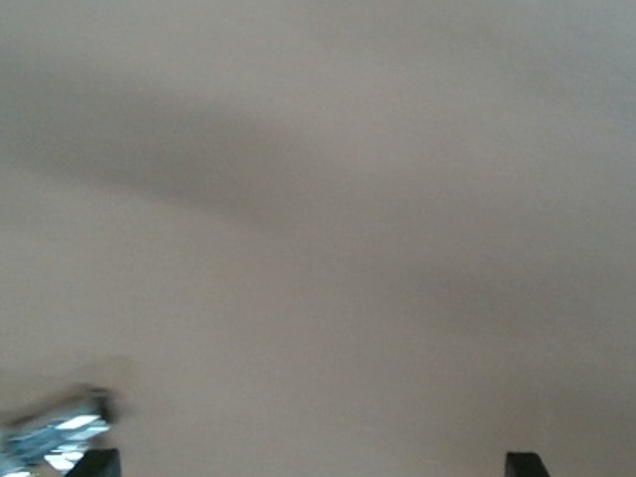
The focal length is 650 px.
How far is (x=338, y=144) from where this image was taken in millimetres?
261

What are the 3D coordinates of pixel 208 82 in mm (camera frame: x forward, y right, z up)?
(251, -42, 60)

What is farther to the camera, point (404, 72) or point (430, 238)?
point (430, 238)

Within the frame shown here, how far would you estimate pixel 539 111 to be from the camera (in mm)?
253

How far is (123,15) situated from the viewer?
241 mm

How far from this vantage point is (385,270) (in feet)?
0.937

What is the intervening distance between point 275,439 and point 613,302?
178 millimetres

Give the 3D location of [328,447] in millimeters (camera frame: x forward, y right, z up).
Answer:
(332, 6, -107)

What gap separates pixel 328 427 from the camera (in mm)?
326

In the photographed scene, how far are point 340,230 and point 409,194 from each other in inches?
1.29

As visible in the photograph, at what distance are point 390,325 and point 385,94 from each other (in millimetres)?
107

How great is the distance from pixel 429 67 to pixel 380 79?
1.9 cm

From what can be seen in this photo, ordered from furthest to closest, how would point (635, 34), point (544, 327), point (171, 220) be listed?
point (544, 327), point (171, 220), point (635, 34)

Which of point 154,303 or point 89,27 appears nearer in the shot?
point 89,27

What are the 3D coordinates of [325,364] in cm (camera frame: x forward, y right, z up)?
(30.8, 0.4, -6.0)

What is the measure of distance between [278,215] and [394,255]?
53 millimetres

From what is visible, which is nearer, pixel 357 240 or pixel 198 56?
pixel 198 56

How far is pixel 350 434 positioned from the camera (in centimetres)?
32.8

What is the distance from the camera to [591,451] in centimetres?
33.1

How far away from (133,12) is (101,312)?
133 millimetres

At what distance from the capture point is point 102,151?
0.264 m

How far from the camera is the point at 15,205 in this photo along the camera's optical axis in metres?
0.275

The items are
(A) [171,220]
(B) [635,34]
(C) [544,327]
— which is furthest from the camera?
(C) [544,327]
